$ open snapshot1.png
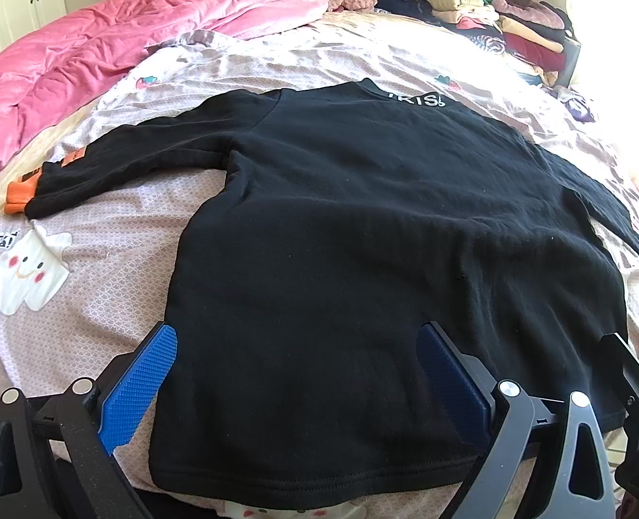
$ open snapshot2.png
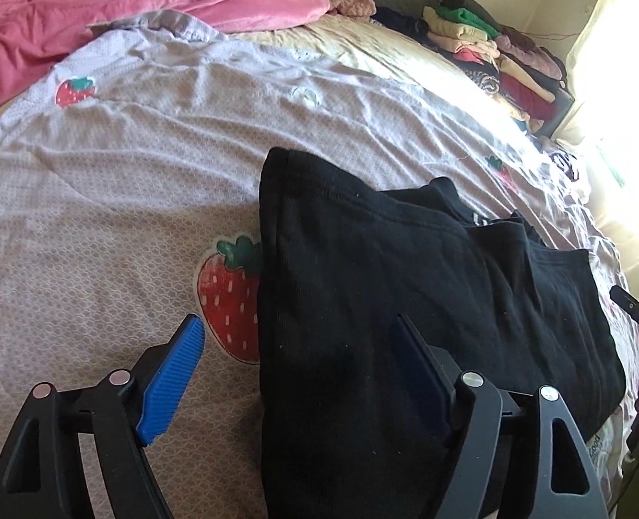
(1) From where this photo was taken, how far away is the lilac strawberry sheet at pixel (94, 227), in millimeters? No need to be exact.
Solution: about 133mm
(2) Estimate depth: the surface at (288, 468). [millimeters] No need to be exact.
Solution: about 96mm
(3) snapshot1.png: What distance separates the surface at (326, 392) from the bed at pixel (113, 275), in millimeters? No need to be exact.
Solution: about 164mm
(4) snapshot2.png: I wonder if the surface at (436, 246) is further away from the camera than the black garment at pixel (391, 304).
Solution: yes
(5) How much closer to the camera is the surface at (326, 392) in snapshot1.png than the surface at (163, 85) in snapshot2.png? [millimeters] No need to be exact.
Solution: 82mm
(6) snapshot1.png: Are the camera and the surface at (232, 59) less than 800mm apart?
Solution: yes
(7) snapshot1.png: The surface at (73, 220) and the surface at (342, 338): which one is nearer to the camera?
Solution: the surface at (342, 338)
